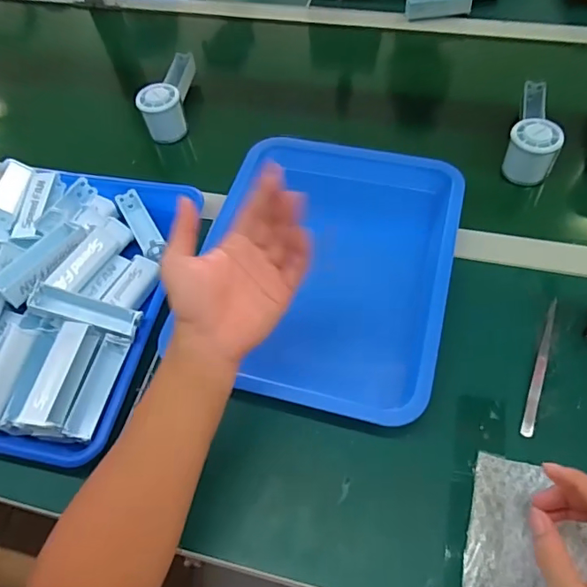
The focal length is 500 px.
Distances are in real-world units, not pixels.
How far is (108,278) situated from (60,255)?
5.1 cm

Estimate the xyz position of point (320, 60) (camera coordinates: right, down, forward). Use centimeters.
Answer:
(5.5, -47.0, 101.3)

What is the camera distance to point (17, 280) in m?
0.495

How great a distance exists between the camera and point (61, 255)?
0.520 metres

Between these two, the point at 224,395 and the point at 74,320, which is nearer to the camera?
the point at 224,395

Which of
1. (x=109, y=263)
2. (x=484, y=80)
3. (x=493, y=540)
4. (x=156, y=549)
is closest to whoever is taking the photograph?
(x=156, y=549)

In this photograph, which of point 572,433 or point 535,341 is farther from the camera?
point 535,341

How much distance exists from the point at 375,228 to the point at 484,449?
0.868 feet

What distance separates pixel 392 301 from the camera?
525 mm

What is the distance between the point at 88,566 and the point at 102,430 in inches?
5.29

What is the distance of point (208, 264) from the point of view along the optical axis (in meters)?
0.390

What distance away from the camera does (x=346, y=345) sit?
0.495 m

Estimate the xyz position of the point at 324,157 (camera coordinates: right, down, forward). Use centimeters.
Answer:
(4.0, -17.0, 62.7)

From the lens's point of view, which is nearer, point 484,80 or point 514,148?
point 514,148

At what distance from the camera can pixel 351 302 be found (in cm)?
52.5

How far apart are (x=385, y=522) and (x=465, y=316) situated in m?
0.220

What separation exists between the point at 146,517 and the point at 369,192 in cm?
41.6

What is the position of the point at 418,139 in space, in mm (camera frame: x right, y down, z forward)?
(345, -424, 1372)

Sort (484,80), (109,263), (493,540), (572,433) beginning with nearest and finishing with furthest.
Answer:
(493,540), (572,433), (109,263), (484,80)

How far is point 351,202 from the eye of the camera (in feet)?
1.937

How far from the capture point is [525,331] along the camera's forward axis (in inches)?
19.46

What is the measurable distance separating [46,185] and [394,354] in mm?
444

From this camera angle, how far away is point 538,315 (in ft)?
1.647
